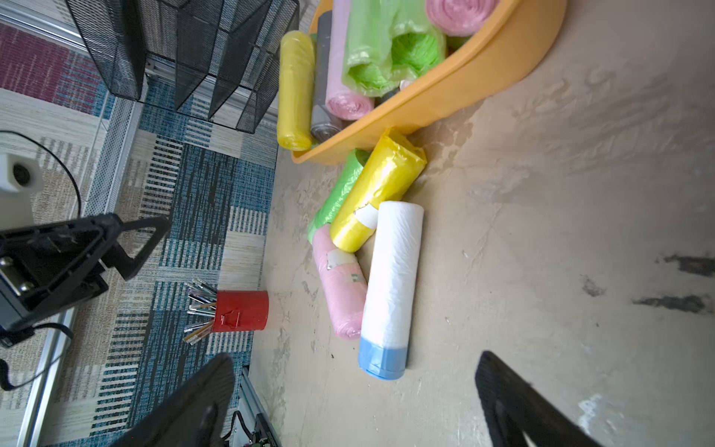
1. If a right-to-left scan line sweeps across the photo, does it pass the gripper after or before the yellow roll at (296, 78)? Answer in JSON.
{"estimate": "before"}
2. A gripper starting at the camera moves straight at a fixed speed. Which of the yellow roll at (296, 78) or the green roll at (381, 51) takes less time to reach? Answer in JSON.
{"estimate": "the green roll"}
